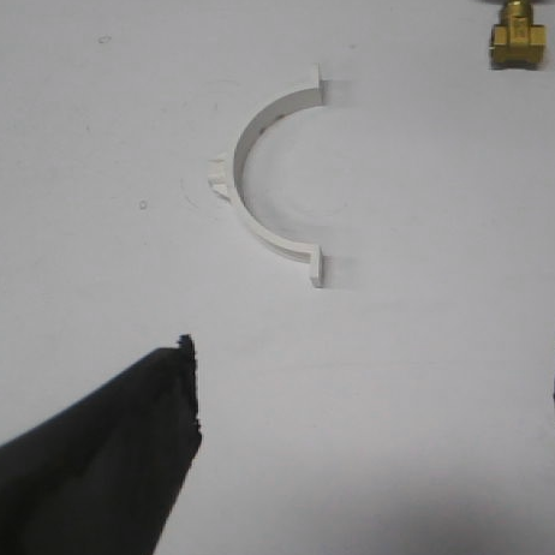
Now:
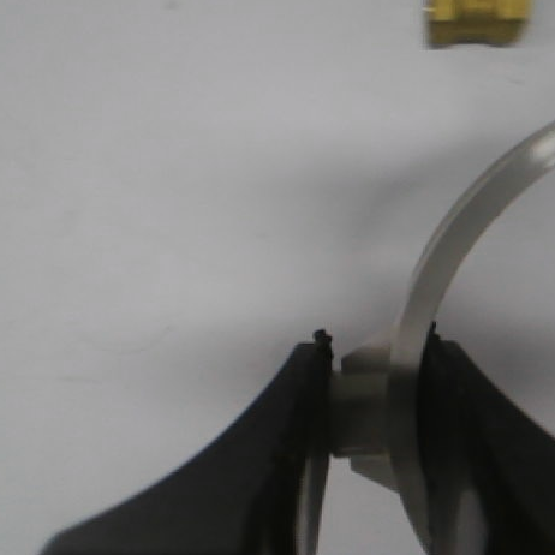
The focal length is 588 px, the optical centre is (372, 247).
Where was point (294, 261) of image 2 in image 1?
[412, 171]
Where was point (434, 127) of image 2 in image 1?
[497, 108]
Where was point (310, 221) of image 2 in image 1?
[423, 150]
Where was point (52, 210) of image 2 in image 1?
[277, 138]
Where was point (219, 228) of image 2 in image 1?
[370, 151]
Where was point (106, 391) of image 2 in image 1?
[292, 234]
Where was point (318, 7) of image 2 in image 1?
[434, 51]
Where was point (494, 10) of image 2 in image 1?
[530, 42]
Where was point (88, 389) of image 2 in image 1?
[282, 233]
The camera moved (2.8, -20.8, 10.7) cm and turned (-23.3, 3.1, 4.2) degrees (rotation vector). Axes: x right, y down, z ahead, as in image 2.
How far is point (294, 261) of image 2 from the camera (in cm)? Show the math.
In image 1: (412, 171)
Lens distortion: small
With the camera's turn undone = (412, 171) rotated by (23.3, -3.1, -4.2) degrees = (367, -103)
Parallax in y = -103 − 261 = -364 px
Pixels from centre = -103 − 247 = -350 px
Depth = (focal length × move down − pixels from centre × move ahead) ÷ parallax = (588 × (-20.8) − (-350) × 10.7) ÷ (-364) = (-12230.4 − (-3745)) ÷ (-364) = -8485.4 ÷ (-364) = 23.3 cm
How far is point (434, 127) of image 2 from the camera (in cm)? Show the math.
In image 1: (497, 108)
Lens distortion: small
With the camera's turn undone = (497, 108) rotated by (23.3, -3.1, -4.2) degrees = (464, -196)
Parallax in y = -196 − 127 = -323 px
Pixels from centre = -196 − 247 = -443 px
Depth = (focal length × move down − pixels from centre × move ahead) ÷ parallax = (588 × (-20.8) − (-443) × 10.7) ÷ (-323) = (-12230.4 − (-4740.1)) ÷ (-323) = -7490.3 ÷ (-323) = 23.2 cm
